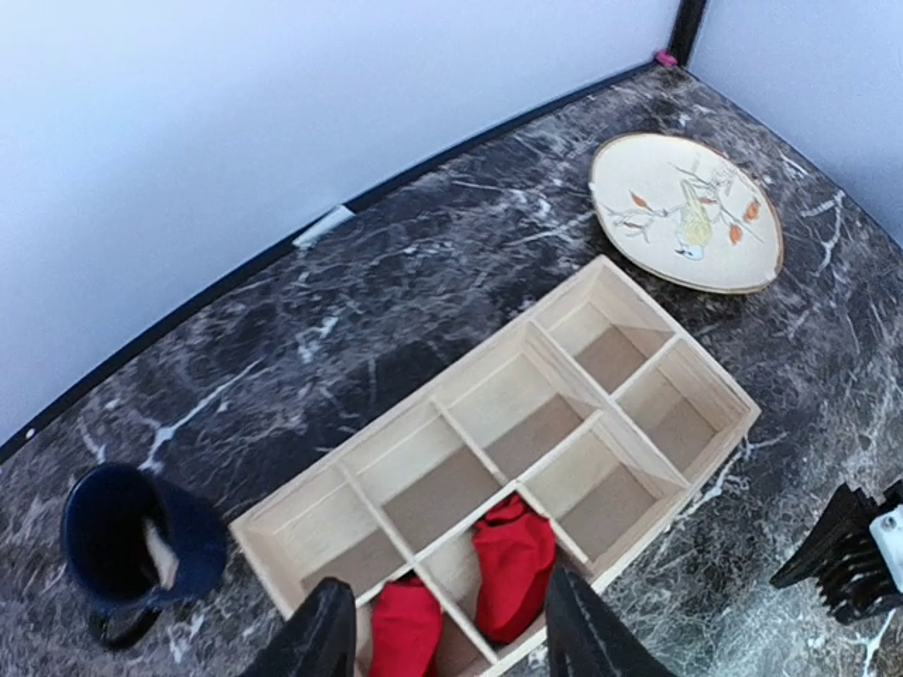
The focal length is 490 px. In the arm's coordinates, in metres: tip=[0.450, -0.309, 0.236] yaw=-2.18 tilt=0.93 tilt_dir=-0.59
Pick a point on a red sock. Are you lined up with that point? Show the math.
Red sock: pixel (512, 539)
Where the gripper would land, going straight down: (457, 592)
Error right in the picture ≈ 0.033 m
Error up in the picture ≈ 0.030 m
Picture right, in the arm's axes = (cos(yaw), sin(yaw)) = (cos(-2.18), sin(-2.18)) = (-0.572, -0.820)
Picture up, in the arm's axes = (-sin(yaw), cos(yaw)) = (0.820, -0.572)
Move = error right × picture right + error up × picture up = 0.033 × (-0.572, -0.820) + 0.030 × (0.820, -0.572) = (0.006, -0.044) m
New position = tip + move = (0.450, -0.309) + (0.006, -0.044) = (0.456, -0.353) m
Distance to move = √(0.006² + (-0.044)²) = 0.044 m
Lined up (within 0.02 m)? 0.044 ≥ 0.02, so no
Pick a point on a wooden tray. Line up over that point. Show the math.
Wooden tray: pixel (590, 409)
Where the gripper would land, going straight down: (457, 592)
Error right in the picture ≈ 0.092 m
Error up in the picture ≈ 0.113 m
Picture right, in the arm's axes = (cos(yaw), sin(yaw)) = (cos(-2.18), sin(-2.18)) = (-0.572, -0.820)
Picture up, in the arm's axes = (-sin(yaw), cos(yaw)) = (0.820, -0.572)
Move = error right × picture right + error up × picture up = 0.092 × (-0.572, -0.820) + 0.113 × (0.820, -0.572) = (0.040, -0.140) m
New position = tip + move = (0.450, -0.309) + (0.040, -0.140) = (0.490, -0.449) m
Distance to move = √(0.040² + (-0.140)²) = 0.146 m
Lined up before the move (within 0.02 m)? 0.146 ≥ 0.02, so no
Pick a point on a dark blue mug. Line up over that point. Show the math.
Dark blue mug: pixel (110, 504)
Where the gripper would land, going straight down: (457, 592)
Error right in the picture ≈ -0.222 m
Error up in the picture ≈ 0.037 m
Picture right, in the arm's axes = (cos(yaw), sin(yaw)) = (cos(-2.18), sin(-2.18)) = (-0.572, -0.820)
Picture up, in the arm's axes = (-sin(yaw), cos(yaw)) = (0.820, -0.572)
Move = error right × picture right + error up × picture up = -0.222 × (-0.572, -0.820) + 0.037 × (0.820, -0.572) = (0.157, 0.161) m
New position = tip + move = (0.450, -0.309) + (0.157, 0.161) = (0.607, -0.148) m
Distance to move = √(0.157² + 0.161²) = 0.225 m
Lined up before the move (within 0.02 m)? 0.225 ≥ 0.02, so no
